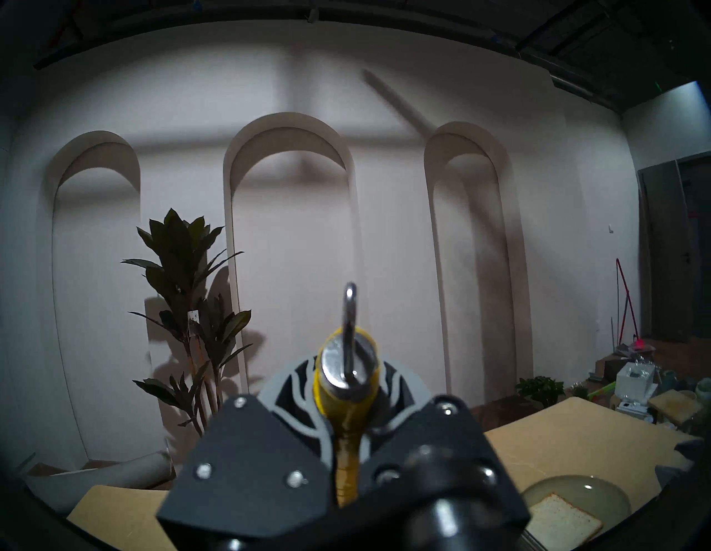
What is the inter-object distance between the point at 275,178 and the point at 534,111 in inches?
90.76

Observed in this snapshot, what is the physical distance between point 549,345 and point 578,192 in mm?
1406

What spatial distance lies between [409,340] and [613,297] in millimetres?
2661

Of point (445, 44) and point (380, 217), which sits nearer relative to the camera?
point (380, 217)

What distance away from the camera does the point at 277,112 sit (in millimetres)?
1604

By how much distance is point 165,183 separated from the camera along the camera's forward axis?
143.8 centimetres

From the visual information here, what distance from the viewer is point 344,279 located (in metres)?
1.841

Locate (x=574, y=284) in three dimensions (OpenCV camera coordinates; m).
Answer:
(1.916, 0.090, 2.067)

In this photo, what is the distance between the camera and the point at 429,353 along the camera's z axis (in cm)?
176.0

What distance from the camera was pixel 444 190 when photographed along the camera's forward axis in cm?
205.5

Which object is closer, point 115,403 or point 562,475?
point 562,475

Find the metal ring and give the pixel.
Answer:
(350,307)

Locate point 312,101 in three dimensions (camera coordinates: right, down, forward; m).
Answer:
(-0.242, -1.115, 1.656)

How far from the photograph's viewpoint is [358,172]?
1702 mm

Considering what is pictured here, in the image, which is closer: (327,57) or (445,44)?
(327,57)

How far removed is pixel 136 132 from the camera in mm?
1403

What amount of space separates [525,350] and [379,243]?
1.472 metres

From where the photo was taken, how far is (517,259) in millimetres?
2035
